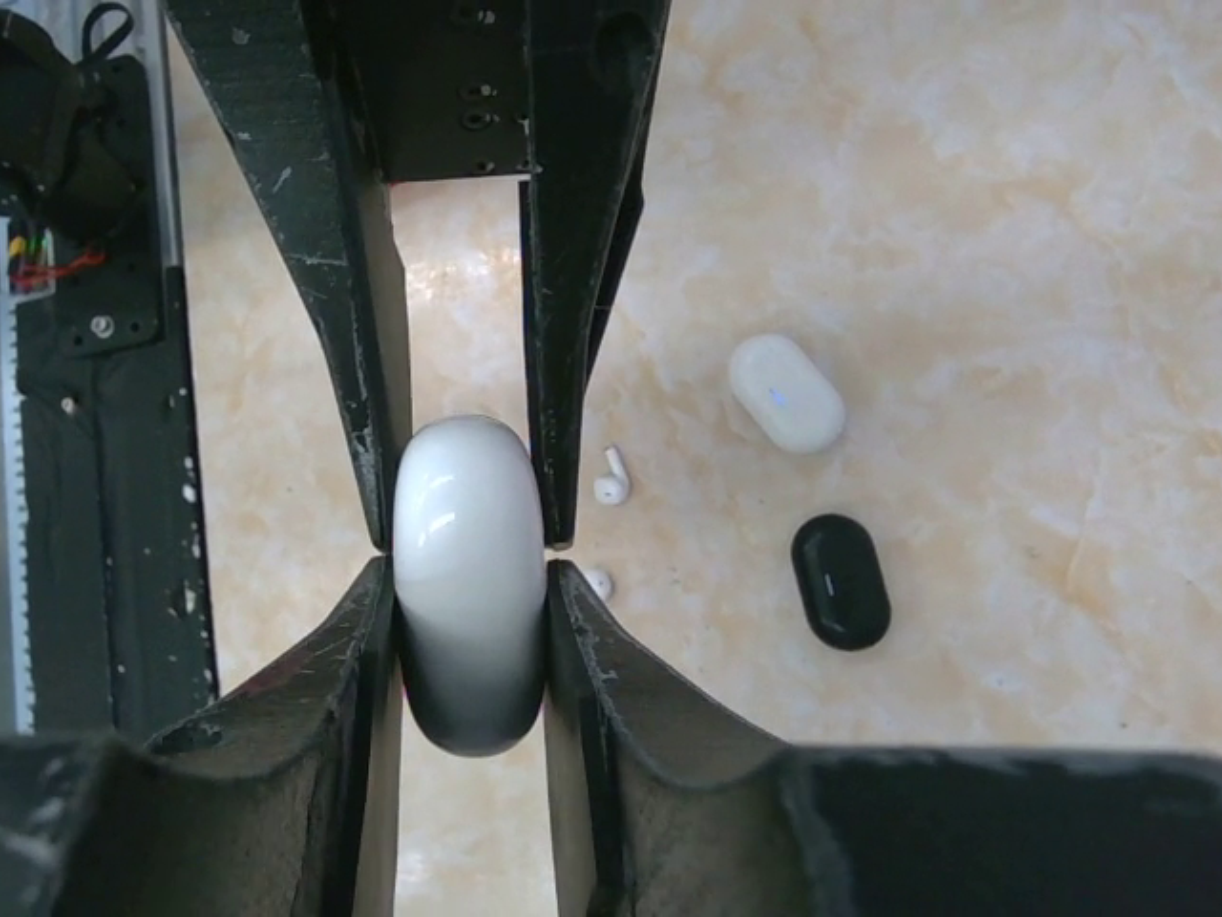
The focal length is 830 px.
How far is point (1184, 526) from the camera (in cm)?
39.0
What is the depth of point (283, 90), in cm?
10.9
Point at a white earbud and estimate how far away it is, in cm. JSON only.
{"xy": [611, 488], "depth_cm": 43.6}
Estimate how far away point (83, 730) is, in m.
0.479
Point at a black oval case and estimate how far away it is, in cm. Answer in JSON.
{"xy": [837, 558], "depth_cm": 39.8}
